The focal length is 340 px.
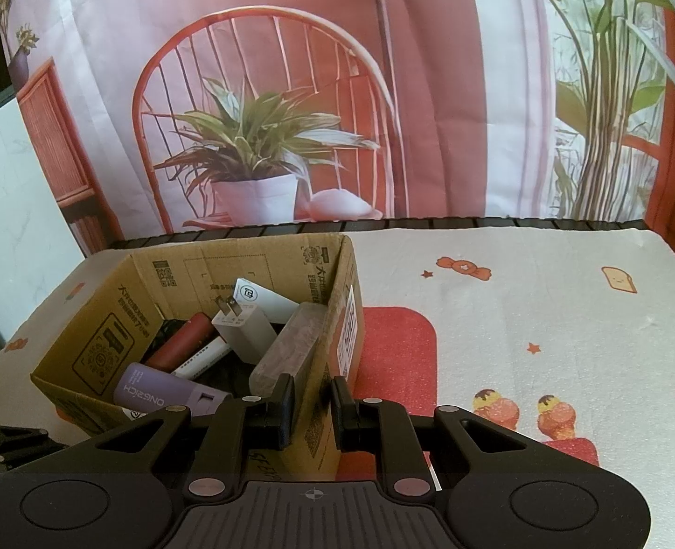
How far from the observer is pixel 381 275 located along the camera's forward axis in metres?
0.372

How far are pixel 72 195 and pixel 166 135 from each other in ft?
1.022

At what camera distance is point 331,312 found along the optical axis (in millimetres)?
162

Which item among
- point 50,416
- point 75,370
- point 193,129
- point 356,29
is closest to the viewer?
point 75,370

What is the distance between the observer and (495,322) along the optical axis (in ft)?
0.948

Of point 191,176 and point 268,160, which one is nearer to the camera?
point 268,160

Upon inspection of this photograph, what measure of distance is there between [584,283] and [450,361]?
0.628 feet

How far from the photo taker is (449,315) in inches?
12.07

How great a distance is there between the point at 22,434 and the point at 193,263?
7.94 inches

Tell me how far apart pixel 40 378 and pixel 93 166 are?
517 mm

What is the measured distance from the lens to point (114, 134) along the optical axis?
1.578 feet

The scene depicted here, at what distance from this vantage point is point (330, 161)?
0.460 m

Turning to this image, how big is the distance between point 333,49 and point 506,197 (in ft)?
0.958

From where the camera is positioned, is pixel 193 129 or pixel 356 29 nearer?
pixel 356 29

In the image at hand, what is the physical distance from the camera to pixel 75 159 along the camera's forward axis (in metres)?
0.519

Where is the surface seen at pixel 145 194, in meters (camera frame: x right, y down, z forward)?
(-0.340, -0.151, 0.553)

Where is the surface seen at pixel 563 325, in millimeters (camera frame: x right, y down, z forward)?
(207, 41, 269)

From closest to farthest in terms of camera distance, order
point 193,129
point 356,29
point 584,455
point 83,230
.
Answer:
point 584,455, point 356,29, point 193,129, point 83,230

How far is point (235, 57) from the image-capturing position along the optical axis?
0.382 m

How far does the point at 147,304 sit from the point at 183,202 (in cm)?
30.9

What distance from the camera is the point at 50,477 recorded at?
4.1cm

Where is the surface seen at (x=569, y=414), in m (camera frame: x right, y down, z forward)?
(0.172, 0.096, 0.199)

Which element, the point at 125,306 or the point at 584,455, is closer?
the point at 584,455
